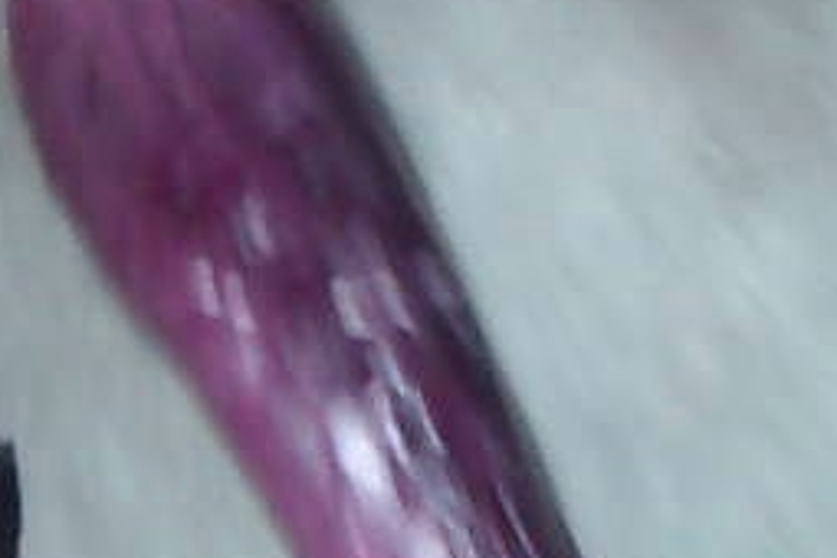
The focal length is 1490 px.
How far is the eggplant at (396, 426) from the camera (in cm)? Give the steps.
True size ≈ 3.2 cm
Opposite edges: (266, 503), (493, 371)
Apparent size = sqrt((493 - 266)^2 + (503 - 371)^2) = 263 px
Depth = focal length * true size / apparent size = 1490 * 3.2 / 263 = 18.1 cm
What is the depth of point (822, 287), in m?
0.22
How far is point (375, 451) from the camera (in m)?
0.18
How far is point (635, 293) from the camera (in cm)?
21.7
